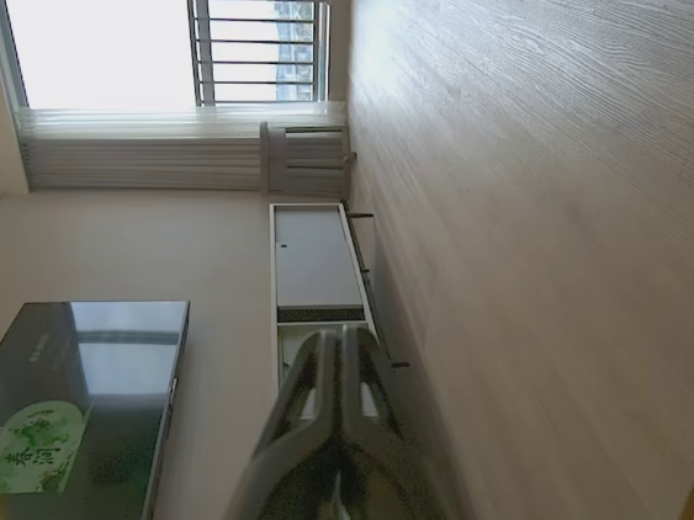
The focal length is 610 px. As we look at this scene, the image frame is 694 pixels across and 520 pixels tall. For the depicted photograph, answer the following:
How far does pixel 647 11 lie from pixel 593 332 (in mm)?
467

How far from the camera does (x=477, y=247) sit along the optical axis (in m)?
1.491

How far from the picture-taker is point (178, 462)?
2.170 m

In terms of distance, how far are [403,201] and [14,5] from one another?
3.290 meters

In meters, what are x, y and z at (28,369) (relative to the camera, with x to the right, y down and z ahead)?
(-1.312, 0.452, 2.493)

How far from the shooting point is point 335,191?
3.847 m

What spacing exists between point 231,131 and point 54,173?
1323 millimetres

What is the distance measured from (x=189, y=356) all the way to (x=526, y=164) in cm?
191.4

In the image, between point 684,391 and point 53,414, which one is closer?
point 684,391

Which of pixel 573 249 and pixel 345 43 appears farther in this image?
pixel 345 43

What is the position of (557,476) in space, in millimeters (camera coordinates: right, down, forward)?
(379, 390, 1113)

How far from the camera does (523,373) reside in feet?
4.123

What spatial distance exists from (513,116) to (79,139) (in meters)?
3.598

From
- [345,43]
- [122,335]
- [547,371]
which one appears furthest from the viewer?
[345,43]

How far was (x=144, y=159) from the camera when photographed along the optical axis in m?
4.122

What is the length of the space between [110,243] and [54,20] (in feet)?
5.481

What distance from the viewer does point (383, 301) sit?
2.753 m

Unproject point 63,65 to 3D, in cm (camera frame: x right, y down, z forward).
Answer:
(-196.5, -134.4, 414.6)

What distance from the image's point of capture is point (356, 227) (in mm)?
3252

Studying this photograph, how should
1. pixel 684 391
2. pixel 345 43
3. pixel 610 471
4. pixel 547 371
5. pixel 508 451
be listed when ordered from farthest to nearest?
1. pixel 345 43
2. pixel 508 451
3. pixel 547 371
4. pixel 610 471
5. pixel 684 391

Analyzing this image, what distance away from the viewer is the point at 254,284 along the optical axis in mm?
3130

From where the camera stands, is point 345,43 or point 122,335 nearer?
point 122,335

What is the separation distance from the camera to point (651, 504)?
828 millimetres
